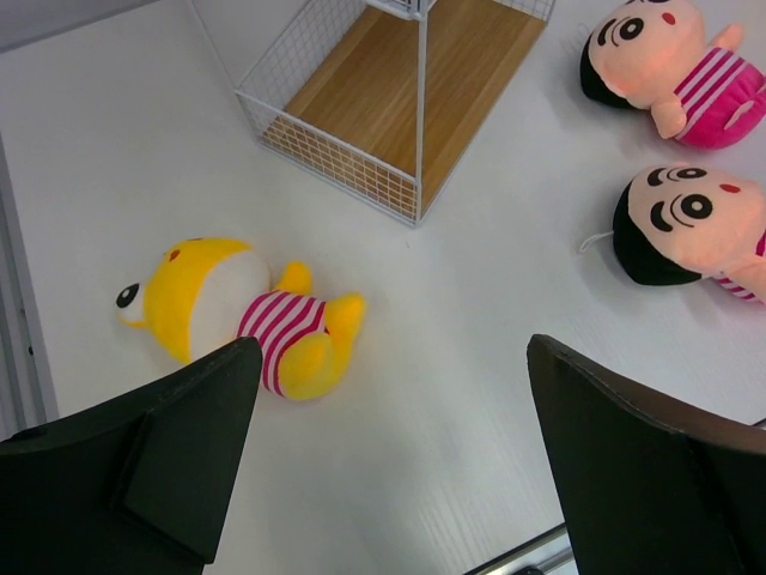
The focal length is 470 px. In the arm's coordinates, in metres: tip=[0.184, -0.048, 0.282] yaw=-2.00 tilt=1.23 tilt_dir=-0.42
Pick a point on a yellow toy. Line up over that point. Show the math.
Yellow toy: at (233, 315)
Spot straight below the gripper: (406, 422)
Gap right in the image ≈ -0.133 m
Gap up in the image ≈ 0.074 m
Image right, in the arm's axes = (cos(yaw), sin(yaw)) = (cos(-2.00), sin(-2.00)) = (-0.416, -0.909)
Image up, in the arm's axes = (-sin(yaw), cos(yaw)) = (0.909, -0.416)
Move = gap right * image right + gap up * image up = -0.133 * (-0.416, -0.909) + 0.074 * (0.909, -0.416) = (0.123, 0.090) m
Target = tip + move = (0.184, -0.048) + (0.123, 0.090) = (0.307, 0.042) m
Length of the move = sqrt(0.123^2 + 0.090^2) = 0.152 m
Lined up before the move (within 0.02 m)? 0.152 >= 0.02, so no
